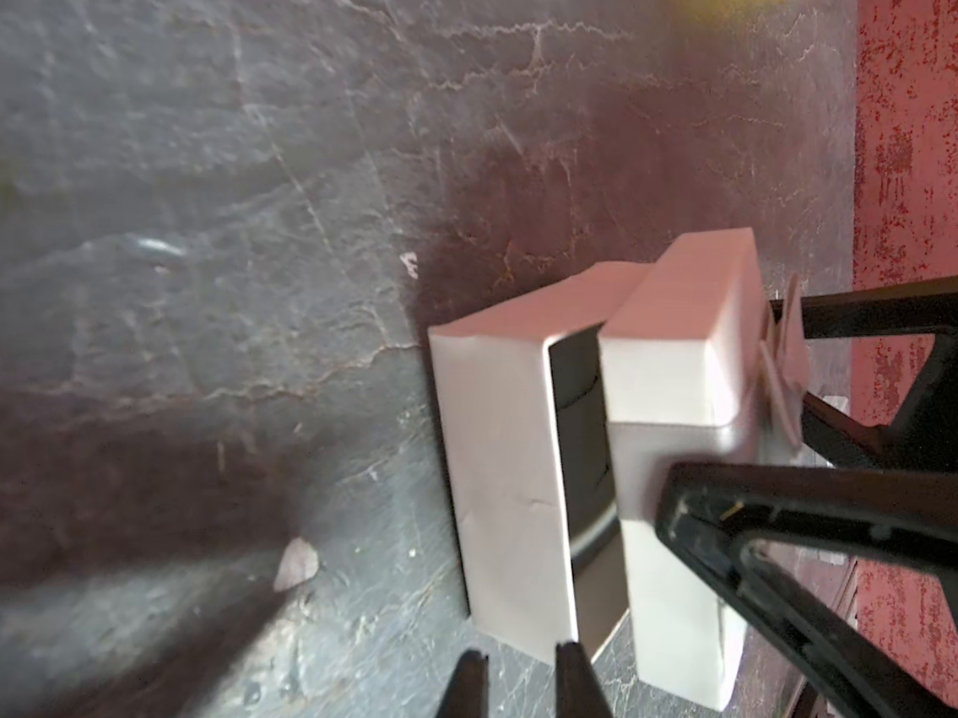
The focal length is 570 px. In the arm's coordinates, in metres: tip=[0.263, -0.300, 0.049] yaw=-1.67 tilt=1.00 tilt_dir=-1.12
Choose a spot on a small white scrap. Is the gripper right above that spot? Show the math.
Small white scrap: at (296, 569)
Going straight down, the gripper lands at: (377, 611)
Gap right in the image ≈ -0.018 m
Gap up in the image ≈ 0.013 m
Image right, in the arm's axes = (cos(yaw), sin(yaw)) = (cos(-1.67), sin(-1.67)) = (-0.099, -0.995)
Image up, in the arm's axes = (-sin(yaw), cos(yaw)) = (0.995, -0.099)
Move = gap right × image right + gap up × image up = -0.018 × (-0.099, -0.995) + 0.013 × (0.995, -0.099) = (0.015, 0.017) m
Goal = tip + move = (0.263, -0.300) + (0.015, 0.017) = (0.278, -0.283) m
Distance to move = √(0.015² + 0.017²) = 0.023 m
Lined up (within 0.02 m)? 0.023 ≥ 0.02, so no
